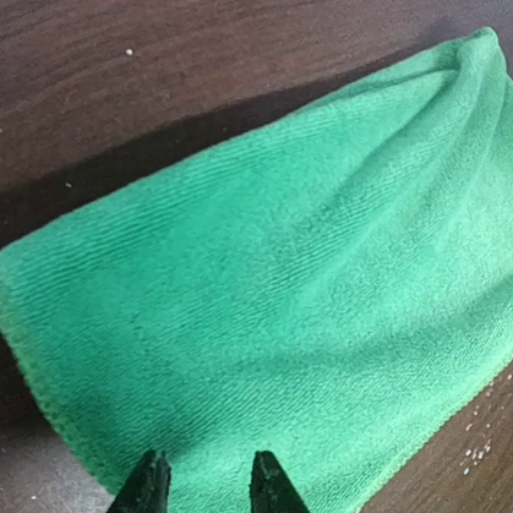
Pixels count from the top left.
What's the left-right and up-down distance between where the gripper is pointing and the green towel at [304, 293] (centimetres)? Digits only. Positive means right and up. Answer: (+3.2, +2.0)
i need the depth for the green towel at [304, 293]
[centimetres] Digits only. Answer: 13.4
